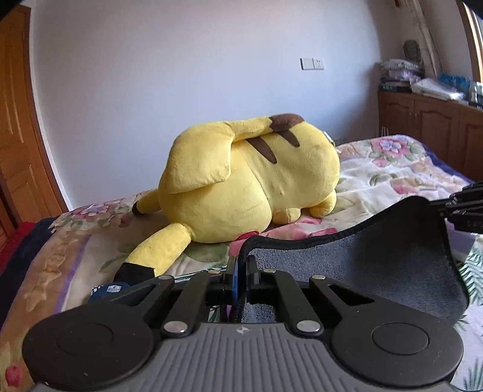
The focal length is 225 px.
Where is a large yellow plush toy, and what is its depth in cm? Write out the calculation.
Pixel: (251, 181)
Opposite edges: (192, 126), (234, 240)
Size in the image = √((234 − 192)² + (240 − 126)²) = 121 px
Real size ≈ 23.1 cm
Depth = focal length × real size / size in the image = 225 × 23.1 / 121 = 43.0 cm
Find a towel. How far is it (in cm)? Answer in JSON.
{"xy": [362, 263], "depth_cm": 20.3}
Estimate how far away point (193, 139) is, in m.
0.378
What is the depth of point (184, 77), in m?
1.172
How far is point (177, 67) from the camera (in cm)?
113.2
